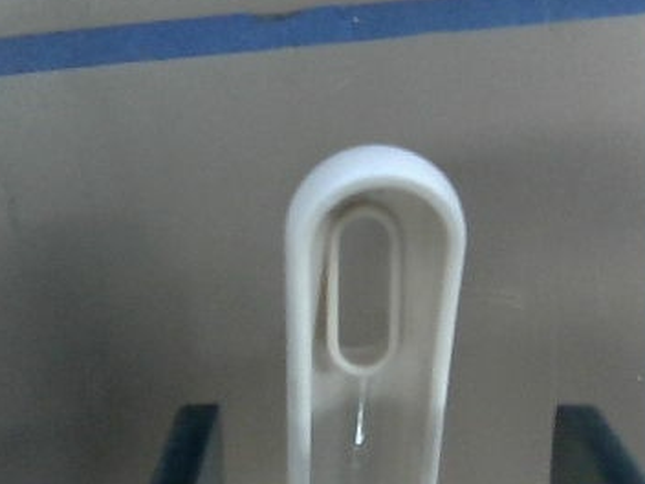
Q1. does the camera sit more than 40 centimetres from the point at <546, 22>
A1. No

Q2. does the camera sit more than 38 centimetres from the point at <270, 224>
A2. No

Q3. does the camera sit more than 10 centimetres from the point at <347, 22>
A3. Yes

